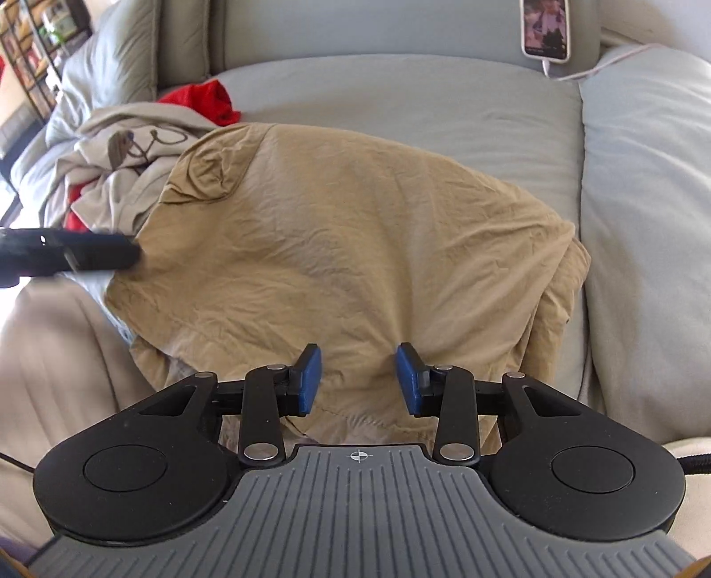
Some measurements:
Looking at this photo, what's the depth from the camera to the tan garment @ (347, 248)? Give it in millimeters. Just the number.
182
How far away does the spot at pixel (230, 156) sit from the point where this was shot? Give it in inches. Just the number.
8.6
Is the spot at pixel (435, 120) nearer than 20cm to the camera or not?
No.
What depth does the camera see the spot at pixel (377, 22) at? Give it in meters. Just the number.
0.513
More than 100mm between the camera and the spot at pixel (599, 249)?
Yes.
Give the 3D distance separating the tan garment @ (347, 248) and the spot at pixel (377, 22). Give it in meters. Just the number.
0.594
